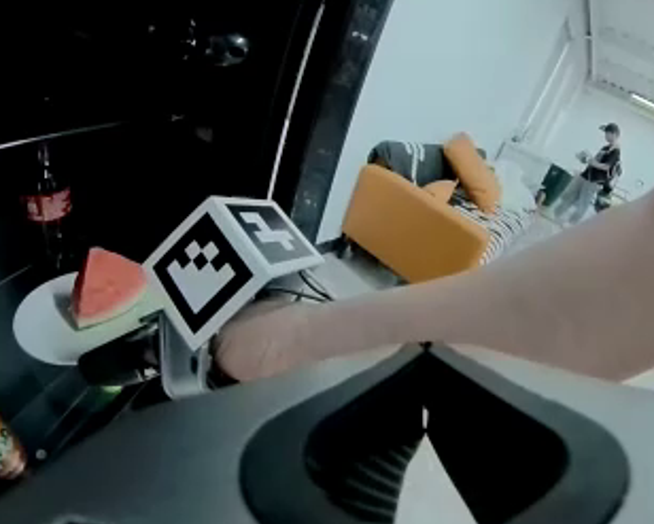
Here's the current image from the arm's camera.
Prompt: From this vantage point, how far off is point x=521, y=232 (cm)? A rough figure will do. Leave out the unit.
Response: 183

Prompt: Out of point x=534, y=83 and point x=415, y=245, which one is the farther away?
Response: point x=534, y=83

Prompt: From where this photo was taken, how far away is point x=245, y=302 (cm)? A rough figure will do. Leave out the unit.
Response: 17

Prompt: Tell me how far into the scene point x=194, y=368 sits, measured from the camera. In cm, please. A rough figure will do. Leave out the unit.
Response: 19

